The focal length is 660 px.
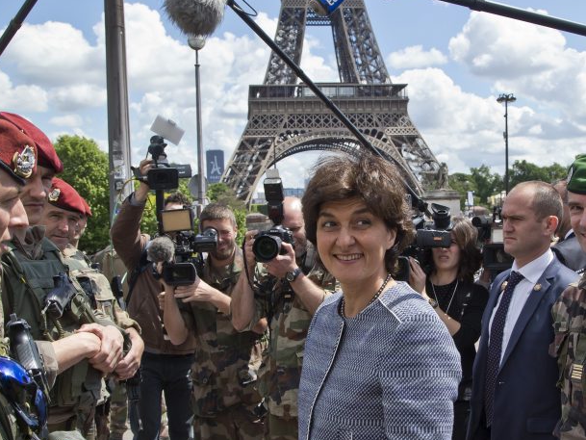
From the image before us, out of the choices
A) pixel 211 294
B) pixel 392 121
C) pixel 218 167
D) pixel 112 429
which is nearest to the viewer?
pixel 211 294

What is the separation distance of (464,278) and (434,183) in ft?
116

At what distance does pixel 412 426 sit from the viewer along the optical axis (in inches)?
77.6

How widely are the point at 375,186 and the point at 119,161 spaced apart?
4.74m

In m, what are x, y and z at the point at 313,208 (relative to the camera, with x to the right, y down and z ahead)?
(0.08, -0.04, 2.60)

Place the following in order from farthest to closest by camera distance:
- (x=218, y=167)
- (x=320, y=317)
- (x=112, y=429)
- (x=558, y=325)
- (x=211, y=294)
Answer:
1. (x=218, y=167)
2. (x=112, y=429)
3. (x=211, y=294)
4. (x=558, y=325)
5. (x=320, y=317)

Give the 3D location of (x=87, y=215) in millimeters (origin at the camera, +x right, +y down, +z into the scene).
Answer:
(-1508, -34, 4897)

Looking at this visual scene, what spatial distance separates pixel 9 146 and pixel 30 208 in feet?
4.67

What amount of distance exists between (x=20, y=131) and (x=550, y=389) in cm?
276

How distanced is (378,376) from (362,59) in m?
46.2

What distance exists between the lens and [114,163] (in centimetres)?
668

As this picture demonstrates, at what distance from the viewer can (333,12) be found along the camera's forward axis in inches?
201

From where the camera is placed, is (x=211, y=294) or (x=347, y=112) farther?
(x=347, y=112)

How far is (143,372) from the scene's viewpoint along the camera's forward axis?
537 cm

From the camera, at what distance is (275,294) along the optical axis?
172 inches

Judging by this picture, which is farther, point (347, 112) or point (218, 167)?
point (347, 112)

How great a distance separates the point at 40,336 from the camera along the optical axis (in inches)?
121

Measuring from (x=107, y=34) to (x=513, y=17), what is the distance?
159 inches

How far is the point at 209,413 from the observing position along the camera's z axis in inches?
183

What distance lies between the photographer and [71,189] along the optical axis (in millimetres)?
4921

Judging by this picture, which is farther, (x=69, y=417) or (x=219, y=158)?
(x=219, y=158)

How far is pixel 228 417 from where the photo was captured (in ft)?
15.4

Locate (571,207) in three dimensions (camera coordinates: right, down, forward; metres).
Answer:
(1.44, -0.06, 3.39)
